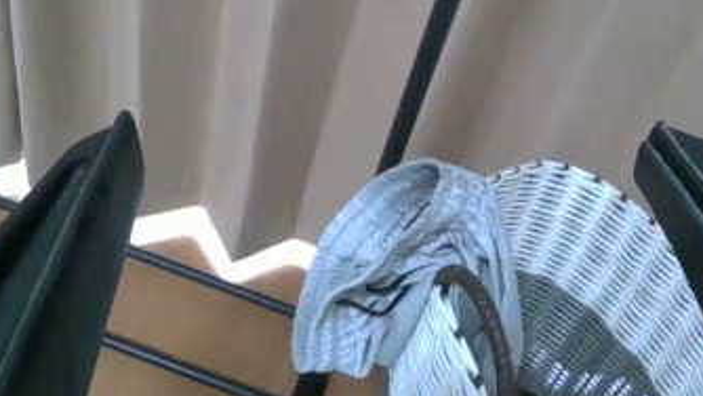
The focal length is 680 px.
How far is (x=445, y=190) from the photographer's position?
492 mm

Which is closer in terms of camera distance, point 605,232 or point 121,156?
point 121,156

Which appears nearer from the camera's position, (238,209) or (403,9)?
(403,9)

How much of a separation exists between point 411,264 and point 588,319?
339 mm

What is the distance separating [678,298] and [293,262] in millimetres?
588

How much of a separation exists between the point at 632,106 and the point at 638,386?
1.118ft

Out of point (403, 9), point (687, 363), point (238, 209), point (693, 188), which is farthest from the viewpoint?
point (238, 209)

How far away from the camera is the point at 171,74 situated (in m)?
0.92

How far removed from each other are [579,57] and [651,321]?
1.054 ft

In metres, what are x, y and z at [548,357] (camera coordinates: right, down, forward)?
(0.234, 0.188, 0.816)

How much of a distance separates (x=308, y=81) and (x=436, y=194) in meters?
0.47

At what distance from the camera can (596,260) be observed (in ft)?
2.43

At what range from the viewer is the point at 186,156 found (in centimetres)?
101.1

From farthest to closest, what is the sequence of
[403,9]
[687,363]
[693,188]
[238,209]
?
[238,209]
[403,9]
[687,363]
[693,188]

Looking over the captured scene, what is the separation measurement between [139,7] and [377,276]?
1.785 ft

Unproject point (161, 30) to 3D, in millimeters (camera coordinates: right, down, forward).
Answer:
(-249, -219, 884)

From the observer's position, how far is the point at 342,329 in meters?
0.58

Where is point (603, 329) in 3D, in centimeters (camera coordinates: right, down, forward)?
(27.3, 14.3, 74.7)

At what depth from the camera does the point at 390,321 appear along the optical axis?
55.3 cm

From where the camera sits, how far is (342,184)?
1027mm

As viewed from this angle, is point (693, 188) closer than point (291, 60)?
Yes

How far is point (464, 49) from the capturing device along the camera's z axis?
2.776ft

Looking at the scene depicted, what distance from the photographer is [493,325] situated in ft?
1.53
